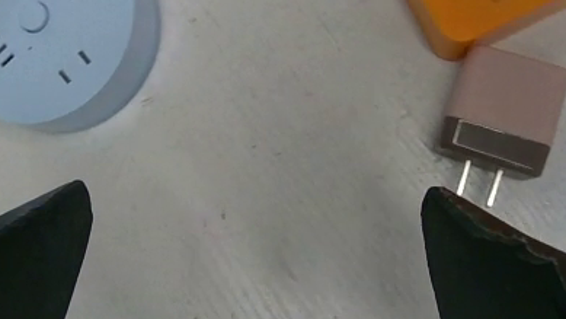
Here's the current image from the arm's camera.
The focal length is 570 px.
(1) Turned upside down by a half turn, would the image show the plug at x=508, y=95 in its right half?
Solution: no
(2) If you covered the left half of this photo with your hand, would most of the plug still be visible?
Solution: yes
